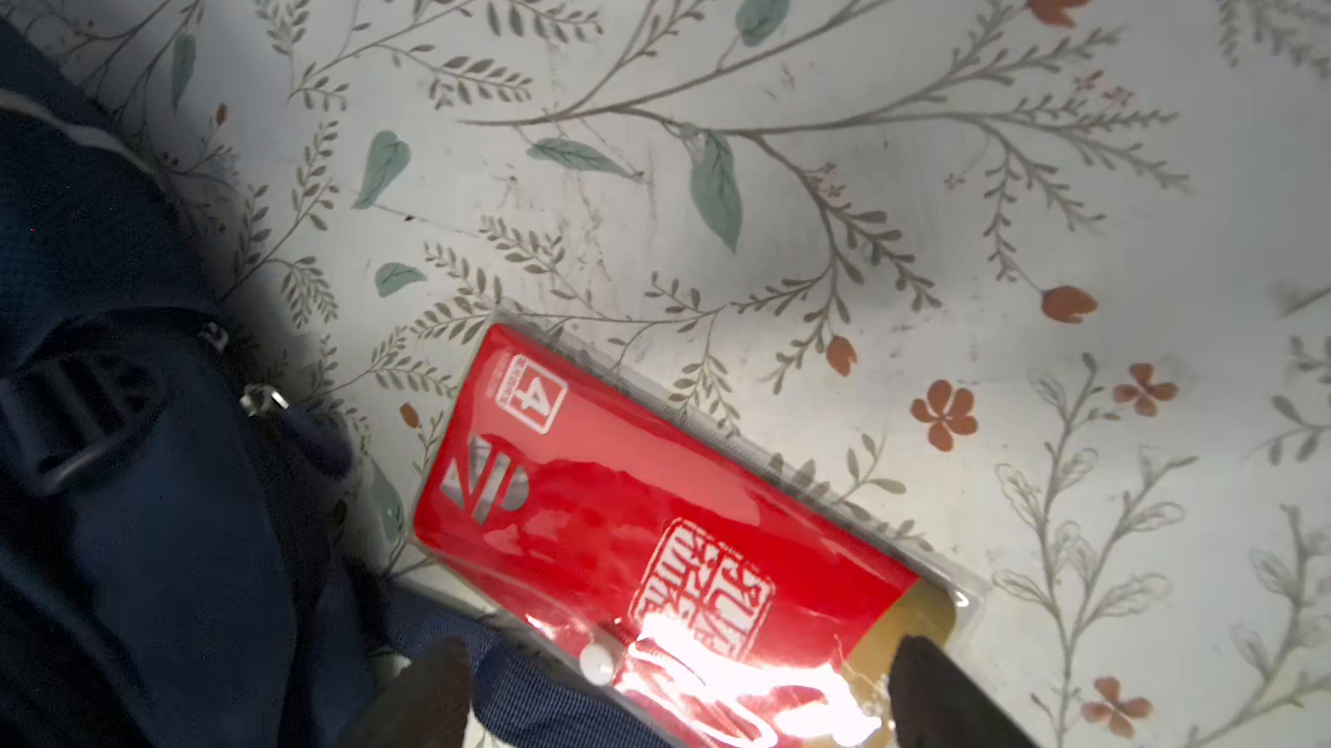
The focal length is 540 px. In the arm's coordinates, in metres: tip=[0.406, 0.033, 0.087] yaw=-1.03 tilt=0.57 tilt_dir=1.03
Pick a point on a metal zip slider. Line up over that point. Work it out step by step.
Metal zip slider: pixel (323, 445)
Spot straight below the gripper: (746, 548)
Error right in the picture ≈ -0.160 m
Error up in the picture ≈ 0.023 m
Picture right, in the arm's axes = (cos(yaw), sin(yaw)) = (cos(-1.03), sin(-1.03)) = (0.515, -0.857)
Picture up, in the arm's axes = (-sin(yaw), cos(yaw)) = (0.857, 0.515)
Move = error right × picture right + error up × picture up = -0.160 × (0.515, -0.857) + 0.023 × (0.857, 0.515) = (-0.063, 0.149) m
New position = tip + move = (0.406, 0.033) + (-0.063, 0.149) = (0.343, 0.182) m
Distance to move = √((-0.063)² + 0.149²) = 0.162 m
Lined up already (within 0.02 m)? 0.162 ≥ 0.02, so no
